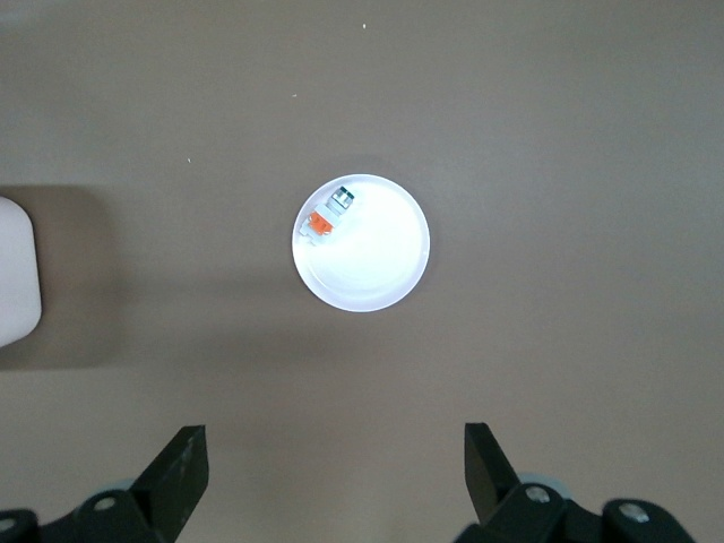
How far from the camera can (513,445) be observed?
0.636 metres

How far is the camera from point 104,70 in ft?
1.889

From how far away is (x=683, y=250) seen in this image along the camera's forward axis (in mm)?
605

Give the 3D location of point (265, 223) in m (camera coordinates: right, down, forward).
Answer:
(-0.136, -0.068, 0.599)

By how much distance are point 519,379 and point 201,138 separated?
0.554 metres

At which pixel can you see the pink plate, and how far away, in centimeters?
(379, 266), 60.2 centimeters

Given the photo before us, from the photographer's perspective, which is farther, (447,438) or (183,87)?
(447,438)

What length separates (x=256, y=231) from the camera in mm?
600

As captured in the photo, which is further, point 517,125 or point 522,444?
point 522,444

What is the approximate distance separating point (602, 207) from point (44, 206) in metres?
0.766

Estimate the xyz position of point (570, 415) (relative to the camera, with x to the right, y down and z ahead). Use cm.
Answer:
(30.0, 20.7, 63.2)

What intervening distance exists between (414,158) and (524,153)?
0.149m

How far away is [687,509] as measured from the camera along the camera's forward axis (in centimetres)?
64.9

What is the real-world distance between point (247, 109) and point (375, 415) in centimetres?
46.1

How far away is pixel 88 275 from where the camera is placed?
606 mm

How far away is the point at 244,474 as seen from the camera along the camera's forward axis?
0.640m

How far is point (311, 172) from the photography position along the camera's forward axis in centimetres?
59.2
